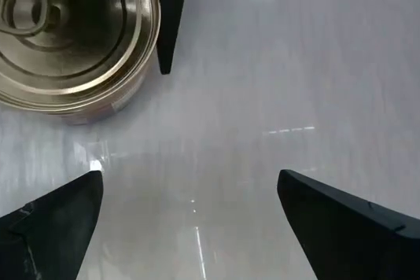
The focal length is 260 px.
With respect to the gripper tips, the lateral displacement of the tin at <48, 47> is 6.0 cm left.
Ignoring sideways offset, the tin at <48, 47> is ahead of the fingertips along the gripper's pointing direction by 1.2 cm.
